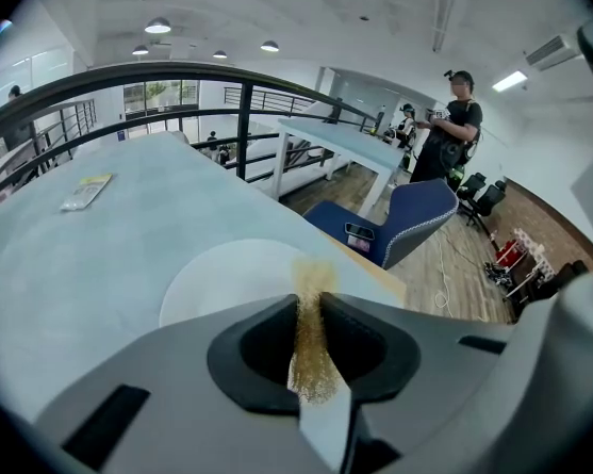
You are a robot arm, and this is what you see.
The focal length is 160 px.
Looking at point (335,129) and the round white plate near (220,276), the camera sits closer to the round white plate near (220,276).
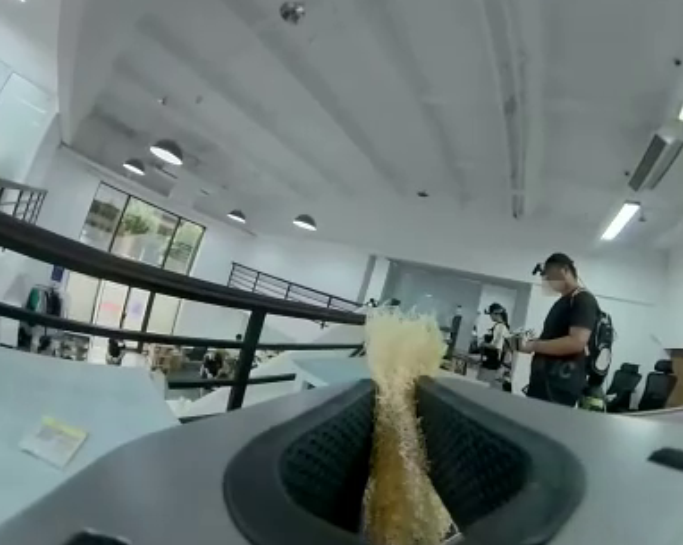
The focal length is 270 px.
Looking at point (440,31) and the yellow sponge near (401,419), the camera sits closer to the yellow sponge near (401,419).
